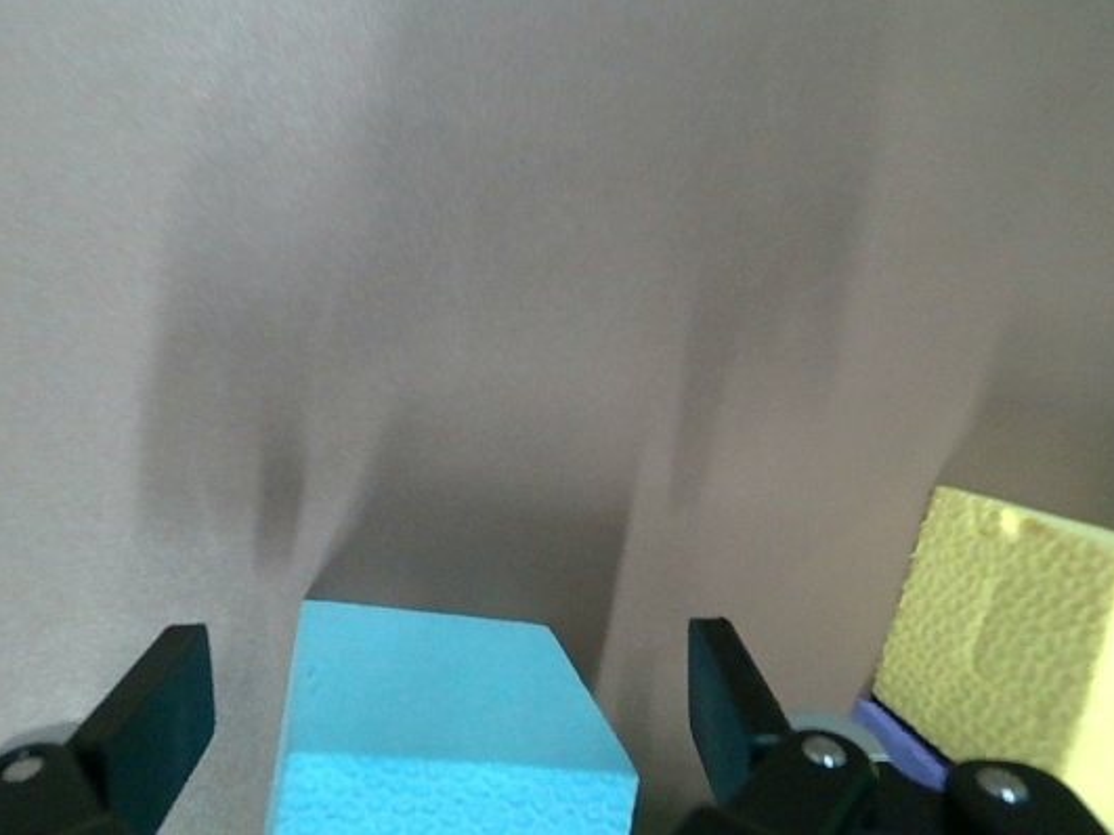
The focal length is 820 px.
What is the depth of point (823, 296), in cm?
20.3
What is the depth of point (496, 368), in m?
0.189
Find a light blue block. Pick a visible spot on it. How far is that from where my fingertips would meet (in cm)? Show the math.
Where the fingertips would meet: at (450, 630), depth ≈ 16.4 cm
Light blue block: at (441, 724), depth ≈ 13.9 cm
Ahead = object depth − fingertip depth = 13.9 − 16.4 = -2.5 cm
Right of the fingertips ≈ 0.0 cm
Down from the fingertips ≈ 0.7 cm
Total distance = √(ahead² + right² + down²) = √((-2.5)² + 0.0² + 0.7²) = 2.6 cm
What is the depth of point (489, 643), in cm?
17.9
